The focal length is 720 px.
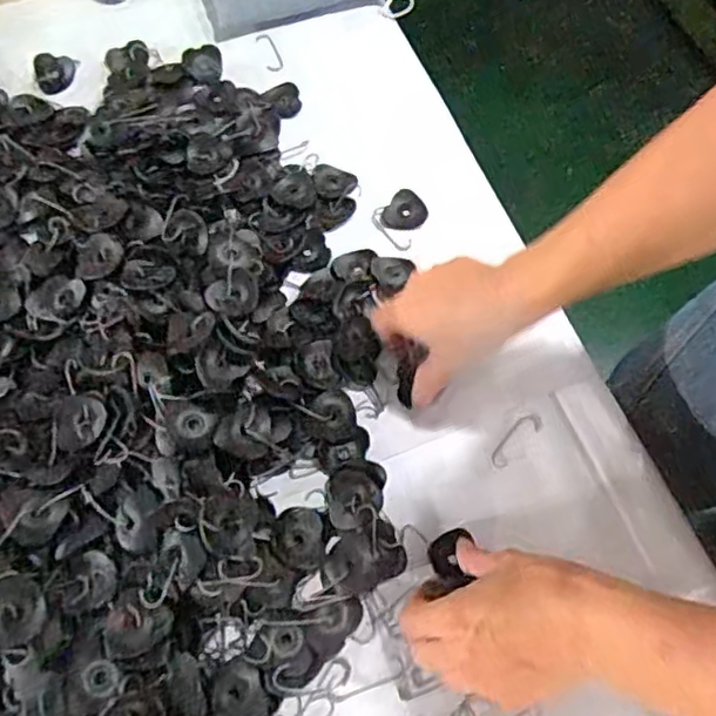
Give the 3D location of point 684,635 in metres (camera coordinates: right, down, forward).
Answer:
(0.143, 0.118, 0.315)

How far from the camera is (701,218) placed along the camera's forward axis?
13.36 inches

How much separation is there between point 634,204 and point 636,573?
0.250 m

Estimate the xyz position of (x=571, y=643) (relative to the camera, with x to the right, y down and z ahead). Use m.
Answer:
(0.106, 0.136, 0.363)

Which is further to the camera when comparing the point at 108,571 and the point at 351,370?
the point at 351,370

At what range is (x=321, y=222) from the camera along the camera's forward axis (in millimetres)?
573

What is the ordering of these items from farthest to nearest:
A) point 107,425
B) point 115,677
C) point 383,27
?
1. point 383,27
2. point 107,425
3. point 115,677

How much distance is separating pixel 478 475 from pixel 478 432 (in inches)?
1.17

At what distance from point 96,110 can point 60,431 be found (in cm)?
27.7

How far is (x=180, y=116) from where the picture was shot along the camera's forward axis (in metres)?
0.606

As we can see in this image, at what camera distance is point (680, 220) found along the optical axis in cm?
34.2

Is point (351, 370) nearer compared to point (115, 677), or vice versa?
point (115, 677)

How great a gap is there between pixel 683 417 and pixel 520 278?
22.8 centimetres

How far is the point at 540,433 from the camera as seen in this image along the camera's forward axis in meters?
0.504

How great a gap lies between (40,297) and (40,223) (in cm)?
6.5

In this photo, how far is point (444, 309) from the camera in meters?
0.447

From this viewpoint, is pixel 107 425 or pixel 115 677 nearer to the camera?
pixel 115 677

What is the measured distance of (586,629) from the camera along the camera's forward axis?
0.355 metres

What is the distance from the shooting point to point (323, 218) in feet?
1.881

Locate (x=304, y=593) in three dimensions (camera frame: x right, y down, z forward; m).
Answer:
(-0.028, 0.140, 0.475)

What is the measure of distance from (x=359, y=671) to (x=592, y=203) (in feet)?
1.012

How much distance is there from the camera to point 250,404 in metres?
0.498

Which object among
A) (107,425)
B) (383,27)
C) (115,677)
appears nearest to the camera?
(115,677)
